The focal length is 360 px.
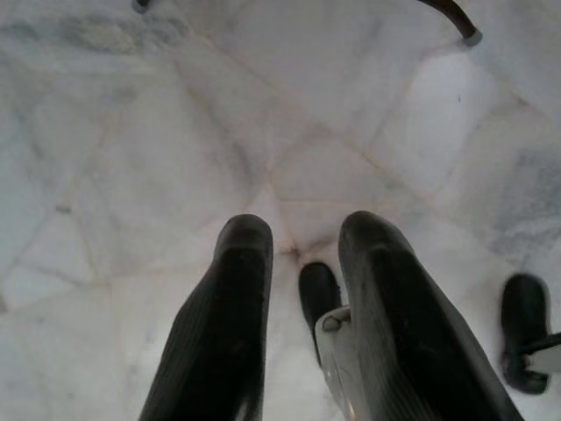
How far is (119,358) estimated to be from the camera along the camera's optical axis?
0.681m

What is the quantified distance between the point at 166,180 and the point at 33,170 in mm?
280

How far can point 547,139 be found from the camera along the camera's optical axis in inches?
25.27

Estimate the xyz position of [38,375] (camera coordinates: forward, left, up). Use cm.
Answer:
(69.4, 47.8, -33.0)

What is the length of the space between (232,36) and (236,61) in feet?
0.172

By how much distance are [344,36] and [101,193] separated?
1.849 feet

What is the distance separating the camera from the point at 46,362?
69.3 centimetres

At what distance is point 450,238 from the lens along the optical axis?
2.113ft

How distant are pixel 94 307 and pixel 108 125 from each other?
0.359 m

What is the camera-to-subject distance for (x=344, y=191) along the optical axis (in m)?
0.660

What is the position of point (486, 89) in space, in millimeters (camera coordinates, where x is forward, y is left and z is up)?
(652, -381, 219)

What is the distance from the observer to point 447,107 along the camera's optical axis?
656 mm

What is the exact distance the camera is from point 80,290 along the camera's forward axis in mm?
693

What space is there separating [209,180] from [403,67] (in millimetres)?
425

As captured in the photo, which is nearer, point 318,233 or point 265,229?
point 265,229

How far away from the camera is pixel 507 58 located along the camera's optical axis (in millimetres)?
652

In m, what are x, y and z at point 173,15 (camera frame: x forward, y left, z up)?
(0.707, 0.215, 0.386)

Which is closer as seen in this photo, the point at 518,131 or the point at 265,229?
the point at 265,229

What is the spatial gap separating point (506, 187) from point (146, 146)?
0.682 metres

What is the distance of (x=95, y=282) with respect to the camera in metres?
0.691

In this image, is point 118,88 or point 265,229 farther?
point 118,88
